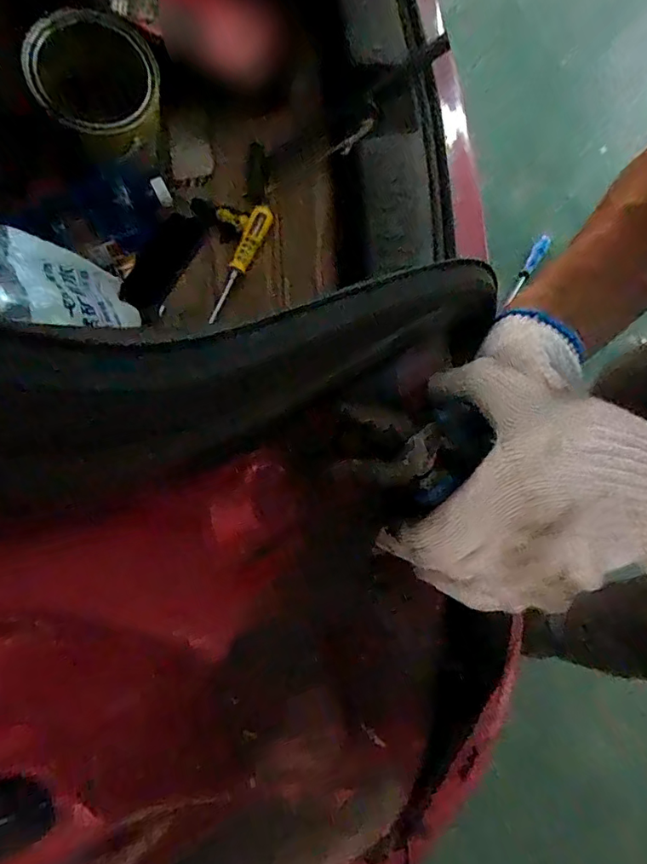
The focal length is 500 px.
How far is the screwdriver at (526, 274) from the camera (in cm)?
130.4
